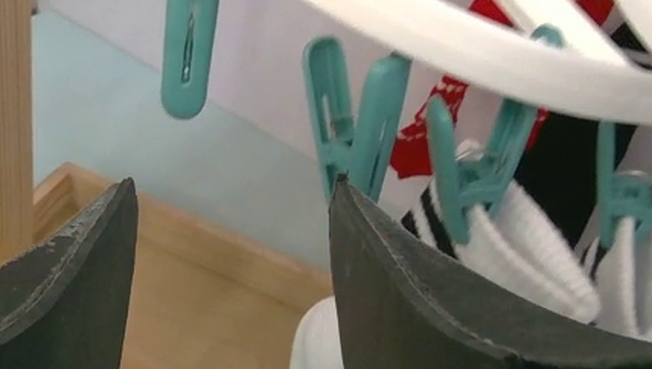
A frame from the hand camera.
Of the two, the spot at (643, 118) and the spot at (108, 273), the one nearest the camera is the spot at (108, 273).
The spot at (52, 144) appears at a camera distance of 0.759 metres.
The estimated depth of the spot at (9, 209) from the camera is 0.543 metres.
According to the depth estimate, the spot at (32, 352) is 0.071 metres from the camera.
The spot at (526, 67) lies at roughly 0.170 metres from the camera.
